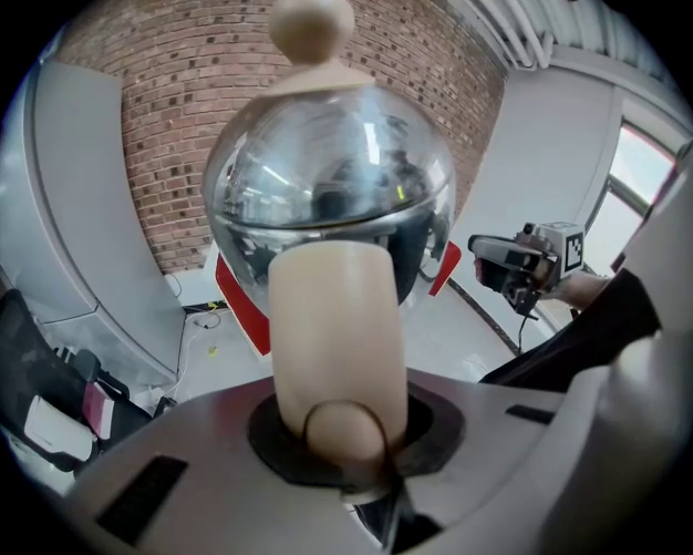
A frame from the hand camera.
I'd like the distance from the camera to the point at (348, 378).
0.058 m
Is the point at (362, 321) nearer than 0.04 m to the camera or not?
no
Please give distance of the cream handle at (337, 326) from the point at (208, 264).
0.564 m
